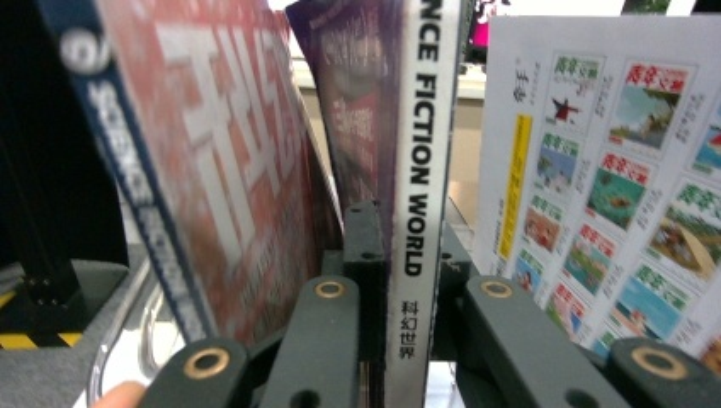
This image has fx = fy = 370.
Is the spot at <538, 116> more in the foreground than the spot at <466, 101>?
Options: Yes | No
Yes
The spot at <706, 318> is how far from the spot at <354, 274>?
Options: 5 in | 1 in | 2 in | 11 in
5 in
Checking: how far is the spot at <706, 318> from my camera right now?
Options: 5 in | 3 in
5 in
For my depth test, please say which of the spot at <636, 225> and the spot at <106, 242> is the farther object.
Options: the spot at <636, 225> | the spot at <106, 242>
the spot at <106, 242>
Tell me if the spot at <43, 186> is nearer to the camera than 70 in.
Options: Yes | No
Yes
